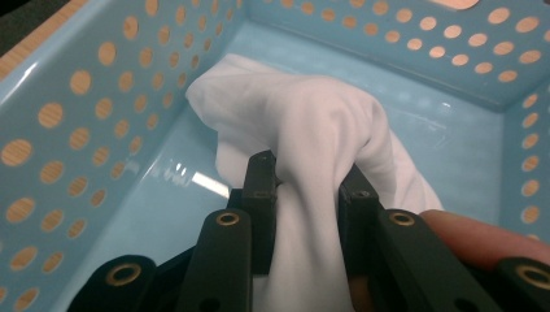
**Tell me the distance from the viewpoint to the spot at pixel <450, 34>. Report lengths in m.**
0.170

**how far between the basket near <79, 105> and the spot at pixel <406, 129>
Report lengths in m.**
0.175

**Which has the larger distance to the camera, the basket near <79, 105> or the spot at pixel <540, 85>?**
spot at pixel <540, 85>

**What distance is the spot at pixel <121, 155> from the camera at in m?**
0.136

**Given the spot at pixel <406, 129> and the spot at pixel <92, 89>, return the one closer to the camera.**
spot at pixel <92, 89>

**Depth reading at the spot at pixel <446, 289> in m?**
0.048

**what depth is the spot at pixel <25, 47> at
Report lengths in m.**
0.198

